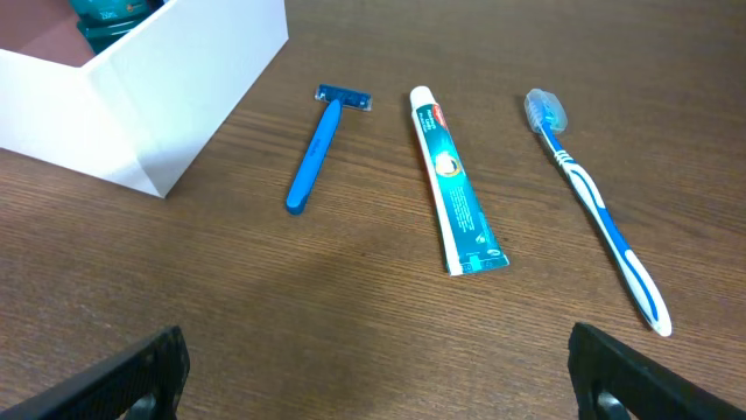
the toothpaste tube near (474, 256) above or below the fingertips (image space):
above
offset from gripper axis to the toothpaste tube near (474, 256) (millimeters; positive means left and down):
-59, 43
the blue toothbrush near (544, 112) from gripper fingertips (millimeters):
256
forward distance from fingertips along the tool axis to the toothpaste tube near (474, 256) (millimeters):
114
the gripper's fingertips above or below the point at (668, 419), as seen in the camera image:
above
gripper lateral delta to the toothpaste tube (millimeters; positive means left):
-59
